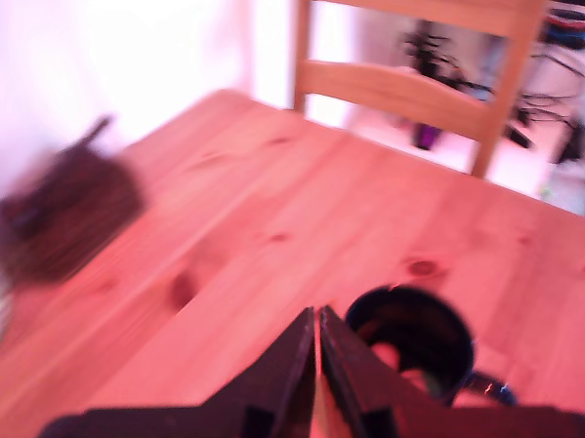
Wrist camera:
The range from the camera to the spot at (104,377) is 14 in.
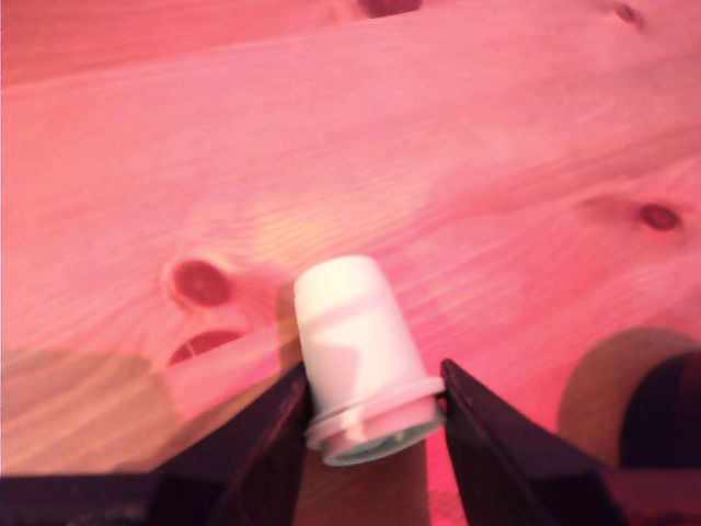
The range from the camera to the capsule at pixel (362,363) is 4 in.
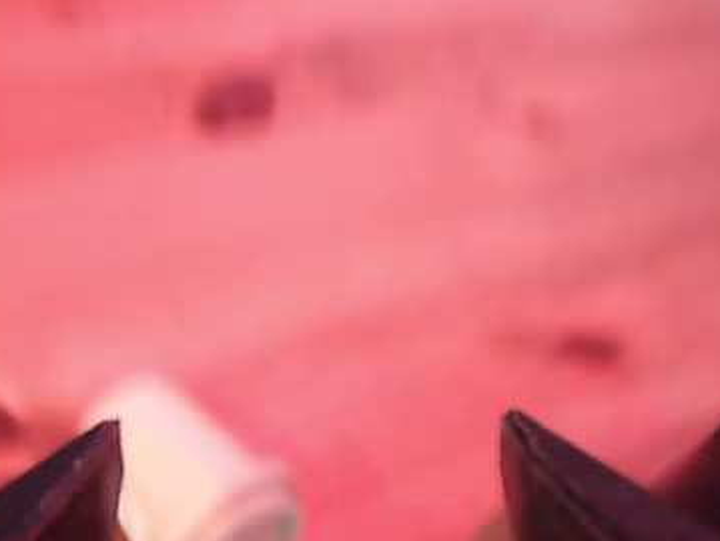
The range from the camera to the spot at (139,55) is 11 in.
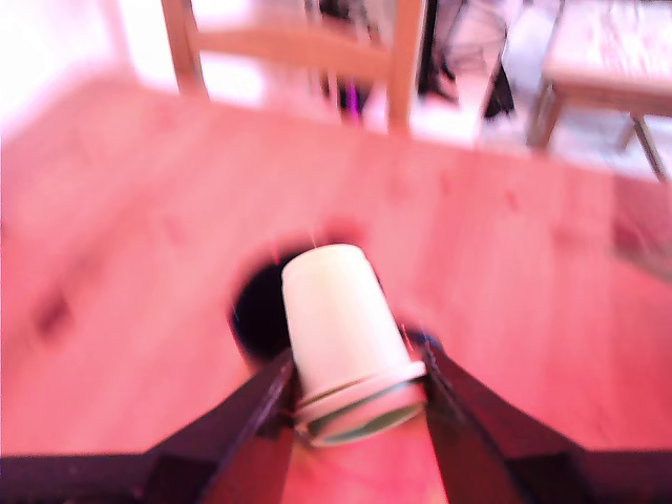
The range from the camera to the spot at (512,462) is 3 in.
